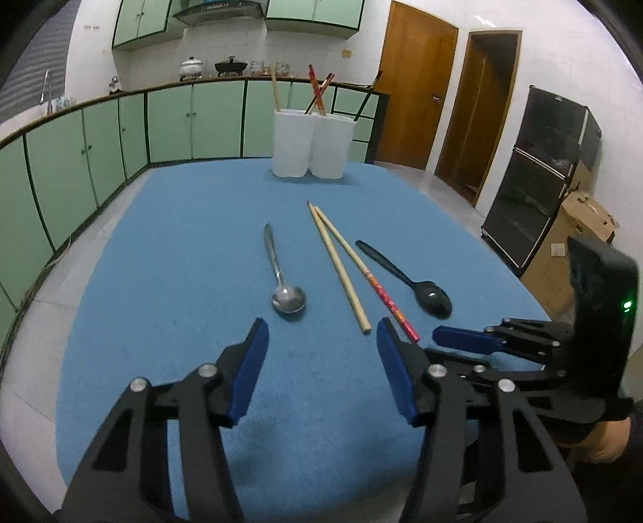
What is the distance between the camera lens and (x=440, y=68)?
6.516 feet

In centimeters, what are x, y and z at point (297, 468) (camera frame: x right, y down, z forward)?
(-1.6, 12.3, 11.1)

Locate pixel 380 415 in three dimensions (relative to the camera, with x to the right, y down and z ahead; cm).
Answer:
(3.9, 10.5, 14.6)

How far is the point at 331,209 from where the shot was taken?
1.201 feet

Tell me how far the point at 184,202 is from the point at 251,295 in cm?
22.8

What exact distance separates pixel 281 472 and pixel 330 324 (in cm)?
12.6

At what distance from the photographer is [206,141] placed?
1820 mm

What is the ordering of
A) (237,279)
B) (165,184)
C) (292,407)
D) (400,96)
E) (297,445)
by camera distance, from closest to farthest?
(297,445)
(292,407)
(237,279)
(165,184)
(400,96)

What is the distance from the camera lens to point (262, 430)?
12.8cm

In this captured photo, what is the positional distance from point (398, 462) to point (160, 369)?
18.0 cm

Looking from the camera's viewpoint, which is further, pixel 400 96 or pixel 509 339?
pixel 400 96

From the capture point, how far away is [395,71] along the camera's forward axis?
2.027 metres

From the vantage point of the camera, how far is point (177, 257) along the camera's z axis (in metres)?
0.237

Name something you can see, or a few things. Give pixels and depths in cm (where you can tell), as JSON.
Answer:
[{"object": "metal spoon", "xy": [281, 282], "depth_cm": 23.1}, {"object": "plain wooden chopstick", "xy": [340, 270], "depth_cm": 25.2}, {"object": "black cabinet", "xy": [535, 185]}, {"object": "blue table", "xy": [169, 250], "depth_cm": 24.5}, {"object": "red-ended chopstick", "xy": [364, 272], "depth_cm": 25.8}, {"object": "black spoon", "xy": [419, 287], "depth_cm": 24.5}]

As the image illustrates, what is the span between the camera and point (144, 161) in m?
1.703

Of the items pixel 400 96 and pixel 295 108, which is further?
pixel 400 96

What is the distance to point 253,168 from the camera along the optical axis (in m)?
0.467

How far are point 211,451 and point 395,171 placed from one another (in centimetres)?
279.1
